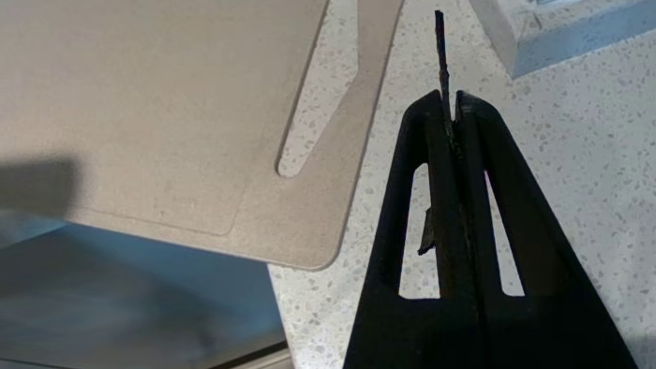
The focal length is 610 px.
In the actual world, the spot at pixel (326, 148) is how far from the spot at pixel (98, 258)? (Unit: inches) approx. 9.4 inches
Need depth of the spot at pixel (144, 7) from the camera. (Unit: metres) approx. 0.403 metres
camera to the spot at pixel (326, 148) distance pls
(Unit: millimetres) approx. 351 millimetres
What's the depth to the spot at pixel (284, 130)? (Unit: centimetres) approx. 35.9 centimetres
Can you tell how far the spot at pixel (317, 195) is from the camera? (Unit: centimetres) approx. 34.3 centimetres
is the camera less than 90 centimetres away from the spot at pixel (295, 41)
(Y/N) Y
